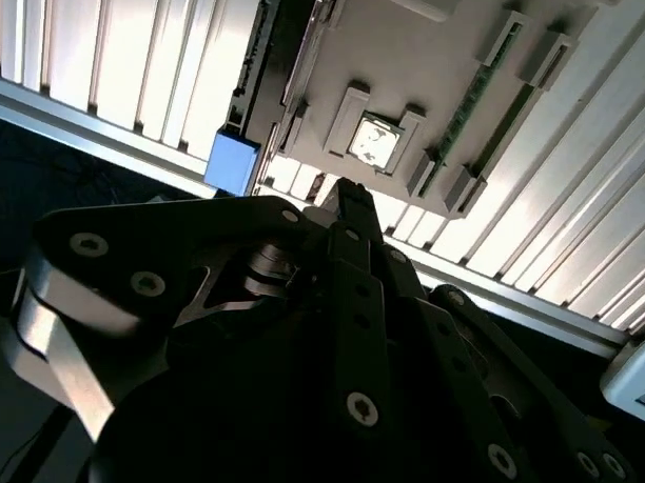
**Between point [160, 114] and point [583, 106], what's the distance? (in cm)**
33.7 cm.

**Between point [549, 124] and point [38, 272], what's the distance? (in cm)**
35.9 cm.

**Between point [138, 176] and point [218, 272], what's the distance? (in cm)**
127.8 cm.

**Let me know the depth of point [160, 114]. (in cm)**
34.2 cm.

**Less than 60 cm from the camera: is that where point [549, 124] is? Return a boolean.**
True

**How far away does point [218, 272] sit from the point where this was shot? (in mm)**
101 mm.

